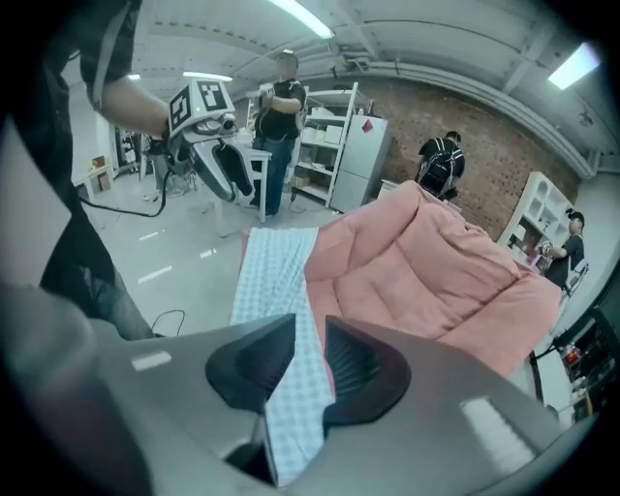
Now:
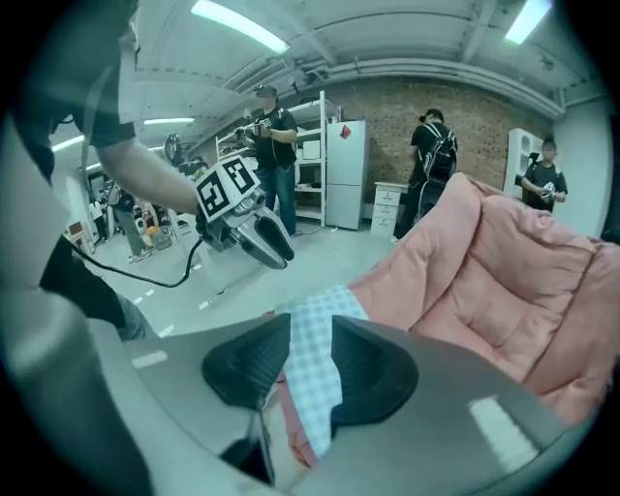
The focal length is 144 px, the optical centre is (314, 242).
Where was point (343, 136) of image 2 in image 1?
[364, 129]
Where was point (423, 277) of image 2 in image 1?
[349, 244]
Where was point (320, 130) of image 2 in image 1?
[345, 118]
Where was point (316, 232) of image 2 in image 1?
[318, 210]
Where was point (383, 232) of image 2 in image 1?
hidden
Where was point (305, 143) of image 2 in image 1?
[329, 127]
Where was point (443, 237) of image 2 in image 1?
[370, 219]
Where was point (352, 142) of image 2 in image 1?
[370, 137]
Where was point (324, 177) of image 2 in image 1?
[337, 163]
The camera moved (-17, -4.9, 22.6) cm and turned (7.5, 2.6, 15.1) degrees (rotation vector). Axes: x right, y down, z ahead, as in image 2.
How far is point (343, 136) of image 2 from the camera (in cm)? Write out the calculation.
Same point in image 1: (364, 129)
Lens distortion: too large to triangulate
Depth by eye ≈ 165.5 cm
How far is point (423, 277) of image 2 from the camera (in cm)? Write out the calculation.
Same point in image 1: (349, 244)
Lens distortion: too large to triangulate
Depth by eye ≈ 31.1 cm
